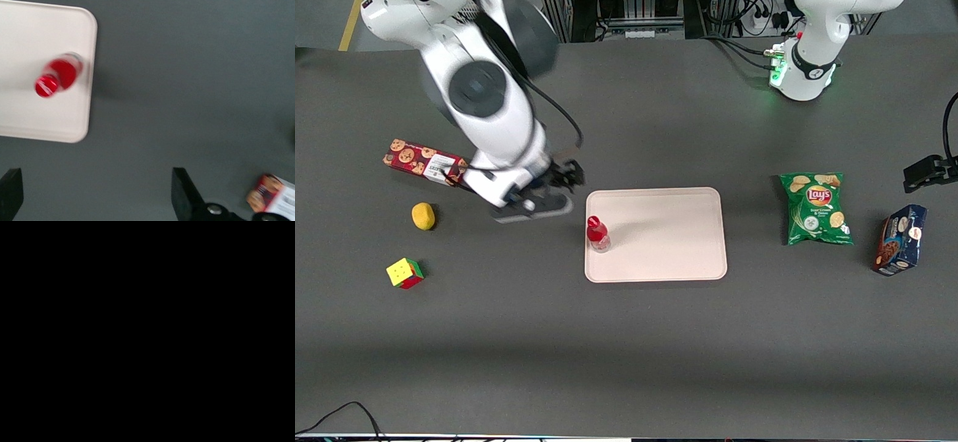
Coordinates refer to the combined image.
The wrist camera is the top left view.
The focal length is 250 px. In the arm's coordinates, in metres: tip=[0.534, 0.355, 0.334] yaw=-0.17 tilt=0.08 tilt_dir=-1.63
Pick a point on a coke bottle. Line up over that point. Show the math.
Coke bottle: at (58, 77)
Going straight down, the gripper lands at: (104, 75)
Error right in the image ≈ -0.055 m
Error up in the image ≈ 0.027 m
Image right, in the arm's axes = (cos(yaw), sin(yaw)) = (cos(-0.17), sin(-0.17)) = (0.986, -0.169)
Image up, in the arm's axes = (-sin(yaw), cos(yaw)) = (0.169, 0.986)
Move = error right · image right + error up · image up = -0.055 · (0.986, -0.169) + 0.027 · (0.169, 0.986) = (-0.050, 0.036) m
Goal = tip + move = (0.534, 0.355) + (-0.050, 0.036) = (0.484, 0.391) m
Length of the move = √((-0.050)² + 0.036²) = 0.062 m
Lined up to begin with (within 0.02 m)? 0.062 ≥ 0.02, so no
